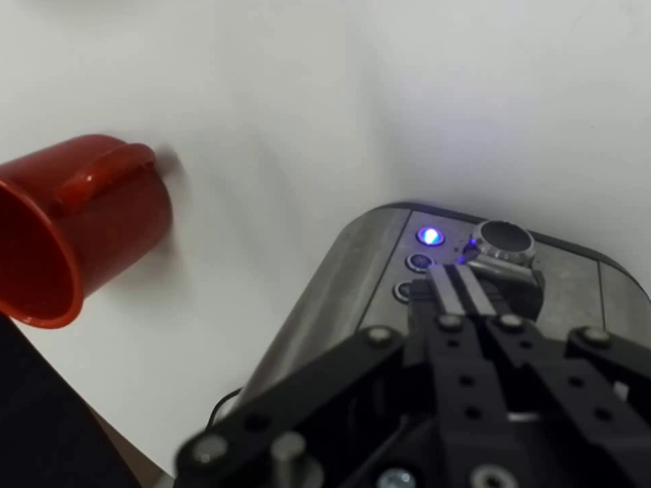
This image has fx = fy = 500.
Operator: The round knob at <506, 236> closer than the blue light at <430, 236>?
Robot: Yes
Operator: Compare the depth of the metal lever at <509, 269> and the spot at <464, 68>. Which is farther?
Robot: The more distant is the spot at <464, 68>.
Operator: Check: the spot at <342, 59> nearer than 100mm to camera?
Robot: No
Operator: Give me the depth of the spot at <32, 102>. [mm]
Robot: Roughly 333mm from the viewpoint.
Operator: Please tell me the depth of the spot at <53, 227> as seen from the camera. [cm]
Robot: Maybe 24.0cm.
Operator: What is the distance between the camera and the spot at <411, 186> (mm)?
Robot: The camera is 259mm from the spot at <411, 186>.
